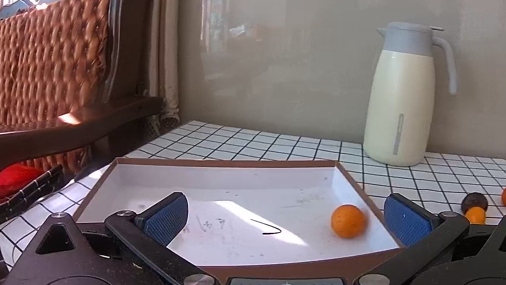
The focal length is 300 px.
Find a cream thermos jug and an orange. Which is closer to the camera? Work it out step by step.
Cream thermos jug: at (401, 98), depth ≈ 52.2 cm
Orange: at (348, 218), depth ≈ 32.3 cm
Depths: 32.3 < 52.2
Closer to the camera: orange
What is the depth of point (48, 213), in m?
0.291
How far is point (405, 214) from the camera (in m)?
0.117
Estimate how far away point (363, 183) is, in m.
0.482
